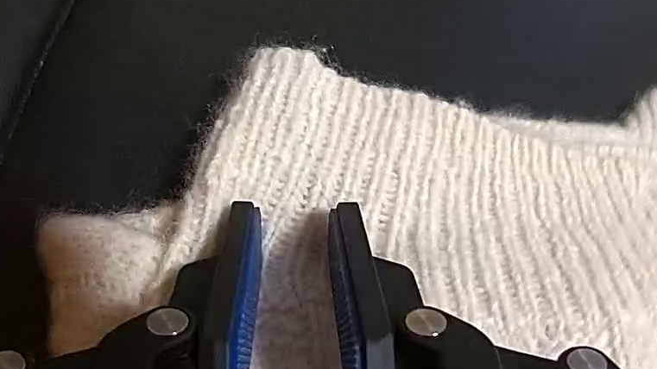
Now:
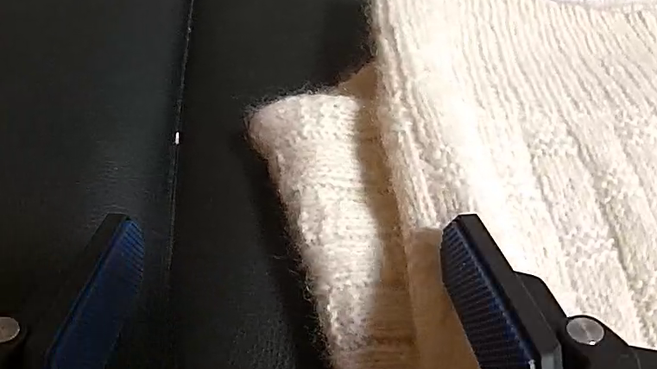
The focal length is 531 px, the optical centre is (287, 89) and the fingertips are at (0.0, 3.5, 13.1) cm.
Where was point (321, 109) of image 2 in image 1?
[128, 246]
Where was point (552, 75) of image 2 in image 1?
[463, 255]
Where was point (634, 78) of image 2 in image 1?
[591, 265]
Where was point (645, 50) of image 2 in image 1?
[614, 217]
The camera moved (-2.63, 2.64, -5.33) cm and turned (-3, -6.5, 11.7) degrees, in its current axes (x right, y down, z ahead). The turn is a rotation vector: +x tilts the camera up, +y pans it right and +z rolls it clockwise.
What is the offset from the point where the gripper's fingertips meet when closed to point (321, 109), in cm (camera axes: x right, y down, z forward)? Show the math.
Same point in image 1: (128, 246)
Lens distortion: large, but it mostly cancels out here
Without the rotation = (128, 246) rotated by (3, 6.5, -11.7) degrees = (224, 235)
Shift in y = 235 - 109 = 126 px
Pixels from centre = 235 - 89 = 146 px
Depth = (focal length * move down - pixels from centre * move ahead) / shift = (531 * 2.64 - 146 * (-5.33)) / 126 = (1401.84 - (-778.18)) / 126 = 2180.02 / 126 = 17.3 cm
Right of the camera = (x - centre x) * depth / focal length = (321 - 287) * 17.3 / 531 = 1.1 cm
Down from the camera = (y - centre y) * depth / focal length = (109 - 89) * 17.3 / 531 = 0.7 cm
Offset = (right, down, depth) - fingertips = (1.1, 0.7, 17.3) - (0.0, 3.5, 13.1) = (1.1, -2.8, 4.2) cm
Between the fingers? no
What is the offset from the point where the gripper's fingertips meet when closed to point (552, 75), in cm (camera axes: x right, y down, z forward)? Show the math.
Same point in image 1: (463, 255)
Lens distortion: too large to triangulate
Depth by eye ~ 16.8 cm
Right of the camera ~ 9.2 cm
Down from the camera ~ -0.5 cm
Offset = (right, down, depth) - fingertips = (9.2, -0.5, 16.8) - (0.0, 3.5, 13.1) = (9.2, -4.0, 3.7) cm
Between the fingers? no
